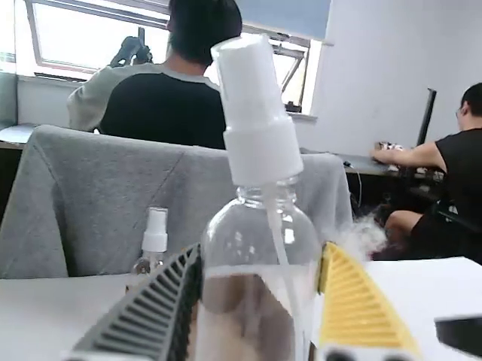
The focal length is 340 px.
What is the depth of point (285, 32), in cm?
258.7
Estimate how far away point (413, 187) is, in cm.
205.5
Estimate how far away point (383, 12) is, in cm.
272.5
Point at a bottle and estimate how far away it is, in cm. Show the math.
Location: (154, 241)
Edge pixels: (141, 249), (163, 255)
Apparent span = √((163 − 141)² + (255 − 249)²) = 23 px
Actual span ≈ 2.1 cm
Depth = focal length × actual span / apparent span = 340 × 2.1 / 23 = 31.0 cm
